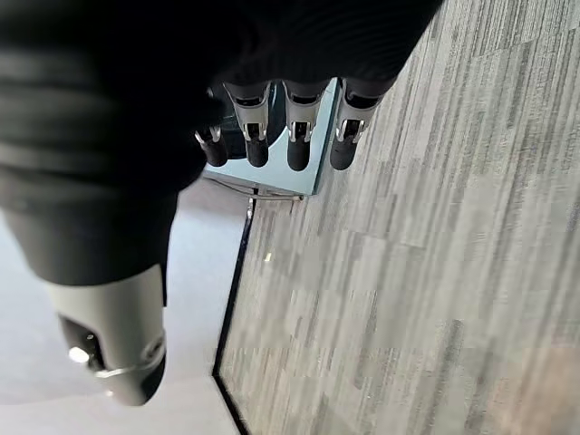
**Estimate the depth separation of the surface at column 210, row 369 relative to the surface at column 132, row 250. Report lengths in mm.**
1538 mm

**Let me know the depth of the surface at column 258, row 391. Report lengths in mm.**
1306 mm

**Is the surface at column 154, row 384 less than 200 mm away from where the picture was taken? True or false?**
True

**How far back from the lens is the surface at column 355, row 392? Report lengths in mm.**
825 mm

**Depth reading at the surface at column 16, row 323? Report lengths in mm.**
1142 mm

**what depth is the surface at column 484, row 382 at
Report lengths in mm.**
547 mm

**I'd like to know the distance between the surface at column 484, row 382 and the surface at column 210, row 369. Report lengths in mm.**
1392 mm

